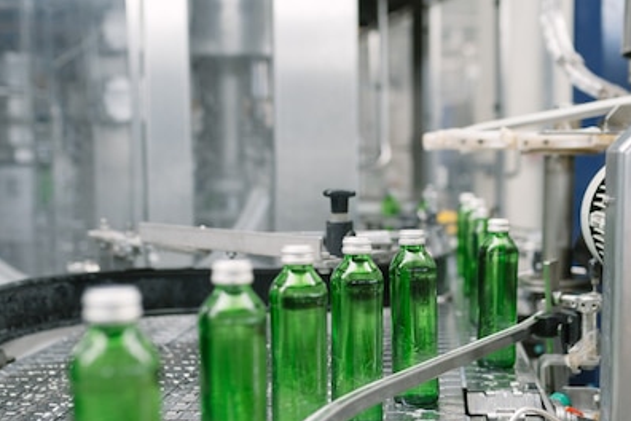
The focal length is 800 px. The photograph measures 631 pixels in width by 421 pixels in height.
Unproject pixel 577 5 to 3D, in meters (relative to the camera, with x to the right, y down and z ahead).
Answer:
(1.08, -0.84, 3.27)

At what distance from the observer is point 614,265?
0.99 meters

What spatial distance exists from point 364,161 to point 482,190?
2.69ft

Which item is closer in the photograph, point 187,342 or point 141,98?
point 187,342

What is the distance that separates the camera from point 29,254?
3610 millimetres

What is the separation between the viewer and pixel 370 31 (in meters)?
6.27

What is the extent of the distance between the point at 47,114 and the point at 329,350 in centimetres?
281

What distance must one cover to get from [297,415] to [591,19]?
2574 mm

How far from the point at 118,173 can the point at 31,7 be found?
881 mm

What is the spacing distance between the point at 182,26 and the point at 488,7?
2560 mm

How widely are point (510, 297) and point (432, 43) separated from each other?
4371 millimetres

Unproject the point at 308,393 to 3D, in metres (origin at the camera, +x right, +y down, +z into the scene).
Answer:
(-0.01, 0.22, 0.97)

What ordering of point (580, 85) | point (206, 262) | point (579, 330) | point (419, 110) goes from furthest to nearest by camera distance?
point (419, 110), point (206, 262), point (580, 85), point (579, 330)

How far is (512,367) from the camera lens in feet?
4.77

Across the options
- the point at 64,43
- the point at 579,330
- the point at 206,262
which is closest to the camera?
the point at 579,330

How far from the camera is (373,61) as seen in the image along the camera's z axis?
5717 mm

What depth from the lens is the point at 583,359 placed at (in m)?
1.30

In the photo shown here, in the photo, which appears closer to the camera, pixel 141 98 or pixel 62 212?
pixel 141 98

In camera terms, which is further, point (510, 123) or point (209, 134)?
point (209, 134)

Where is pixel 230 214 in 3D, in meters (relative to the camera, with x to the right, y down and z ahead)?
(-0.32, 0.02, 3.05)

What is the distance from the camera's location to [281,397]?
987mm

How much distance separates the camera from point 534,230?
121 inches

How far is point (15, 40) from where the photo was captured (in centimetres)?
366
